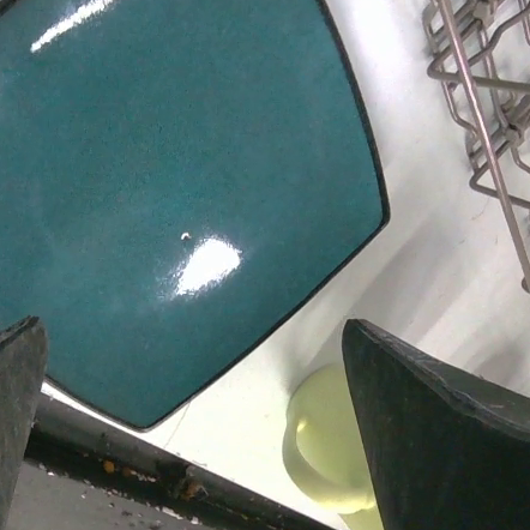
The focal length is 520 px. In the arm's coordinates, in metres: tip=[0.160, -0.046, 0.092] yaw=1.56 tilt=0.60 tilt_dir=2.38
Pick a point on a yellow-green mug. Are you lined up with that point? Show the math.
Yellow-green mug: at (323, 447)
Going straight down, the gripper lands at: (115, 241)
Error right in the image ~ 0.101 m
Error up in the image ~ -0.132 m
Image right, in the arm's axes = (cos(yaw), sin(yaw)) = (cos(1.56), sin(1.56)) = (0.011, 1.000)
Image up, in the arm's axes = (-sin(yaw), cos(yaw)) = (-1.000, 0.011)
Move = error right * image right + error up * image up = 0.101 * (0.011, 1.000) + (-0.132) * (-1.000, 0.011) = (0.133, 0.100) m
Target = tip + move = (0.160, -0.046) + (0.133, 0.100) = (0.293, 0.054) m
Distance to move = sqrt(0.133**2 + 0.100**2) = 0.166 m
Lined up (within 0.02 m)? 0.166 >= 0.02, so no
